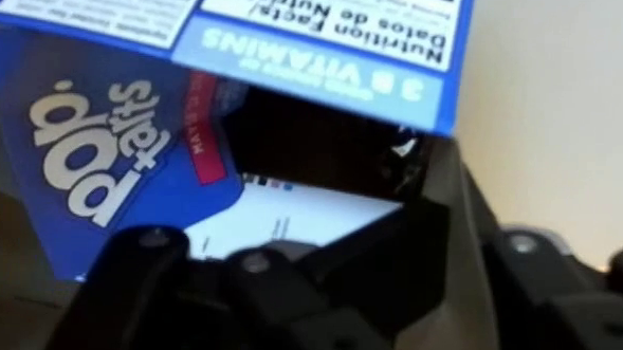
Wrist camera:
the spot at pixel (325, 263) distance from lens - 12.2 cm
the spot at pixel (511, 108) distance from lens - 43.0 cm
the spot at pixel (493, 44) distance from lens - 38.6 cm
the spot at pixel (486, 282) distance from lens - 12.4 cm
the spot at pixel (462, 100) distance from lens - 43.2 cm
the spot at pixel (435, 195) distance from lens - 15.1 cm
